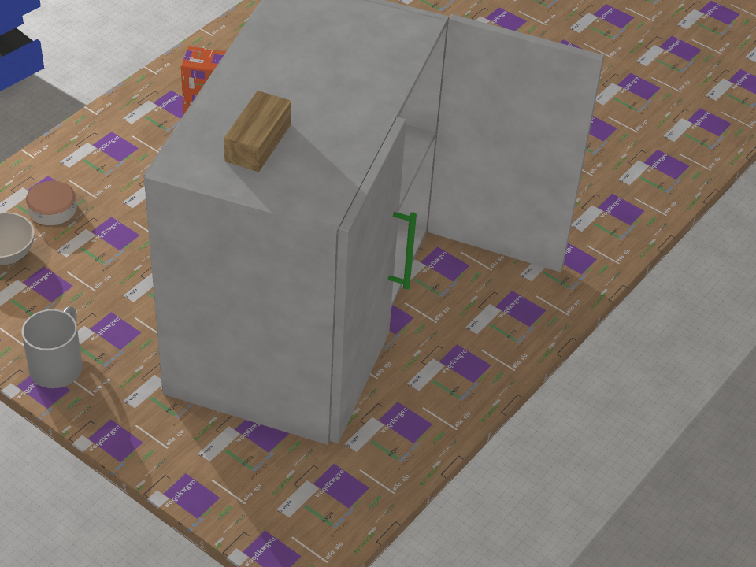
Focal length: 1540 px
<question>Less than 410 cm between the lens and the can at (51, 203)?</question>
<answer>Yes</answer>
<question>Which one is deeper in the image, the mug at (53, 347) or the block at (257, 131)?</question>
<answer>mug</answer>
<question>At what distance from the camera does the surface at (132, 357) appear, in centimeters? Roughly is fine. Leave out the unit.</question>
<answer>249</answer>
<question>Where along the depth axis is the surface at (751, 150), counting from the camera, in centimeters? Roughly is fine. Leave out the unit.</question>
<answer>291</answer>
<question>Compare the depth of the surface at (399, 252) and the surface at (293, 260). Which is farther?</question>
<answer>surface at (399, 252)</answer>
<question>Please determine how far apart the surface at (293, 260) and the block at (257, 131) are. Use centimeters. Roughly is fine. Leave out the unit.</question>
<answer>18</answer>
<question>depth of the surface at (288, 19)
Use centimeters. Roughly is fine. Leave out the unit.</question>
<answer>235</answer>
